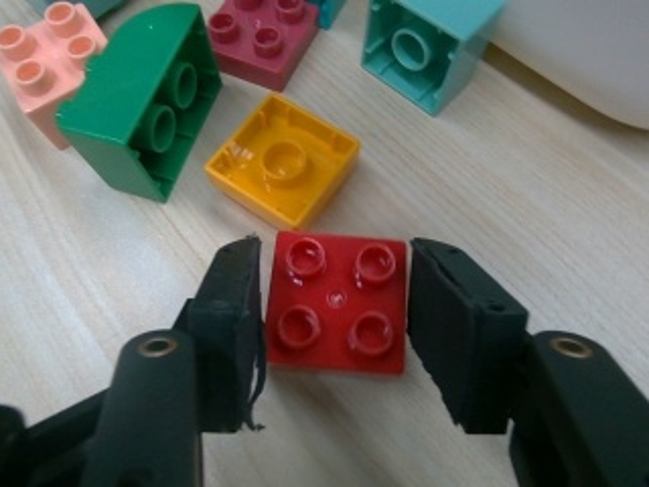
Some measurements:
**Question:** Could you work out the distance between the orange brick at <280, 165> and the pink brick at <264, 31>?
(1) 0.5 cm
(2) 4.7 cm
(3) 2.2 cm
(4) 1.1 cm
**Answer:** 2

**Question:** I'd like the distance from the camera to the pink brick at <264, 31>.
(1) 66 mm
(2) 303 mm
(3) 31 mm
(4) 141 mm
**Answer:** 4

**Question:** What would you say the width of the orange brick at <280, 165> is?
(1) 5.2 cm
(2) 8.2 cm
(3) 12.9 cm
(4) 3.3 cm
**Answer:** 4

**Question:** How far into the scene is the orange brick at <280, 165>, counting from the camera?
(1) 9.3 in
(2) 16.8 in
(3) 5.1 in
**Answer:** 3

